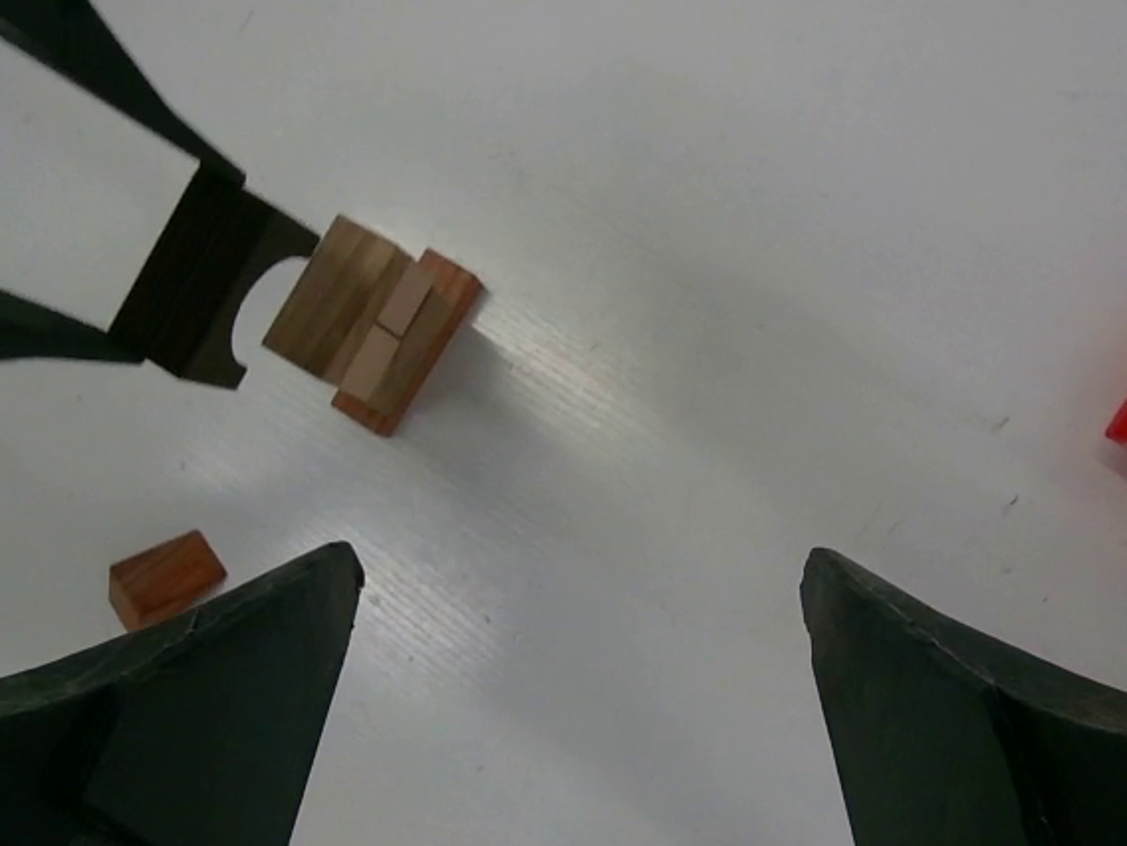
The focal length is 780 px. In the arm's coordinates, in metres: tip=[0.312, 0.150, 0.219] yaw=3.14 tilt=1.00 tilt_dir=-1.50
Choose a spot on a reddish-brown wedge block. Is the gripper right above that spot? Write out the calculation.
Reddish-brown wedge block: at (155, 584)
Where the gripper would land: (657, 562)
Error right in the image ≈ -0.236 m
Error up in the image ≈ -0.011 m
Image right, in the arm's axes = (cos(yaw), sin(yaw)) = (cos(3.14), sin(3.14)) = (-1.000, 0.002)
Image up, in the arm's axes = (-sin(yaw), cos(yaw)) = (-0.002, -1.000)
Move = error right · image right + error up · image up = -0.236 · (-1.000, 0.002) + (-0.011) · (-0.002, -1.000) = (0.236, 0.011) m
Goal = tip + move = (0.312, 0.150) + (0.236, 0.011) = (0.548, 0.161) m
Length of the move = √(0.236² + 0.011²) = 0.236 m
Lined up (within 0.02 m)? 0.236 ≥ 0.02, so no
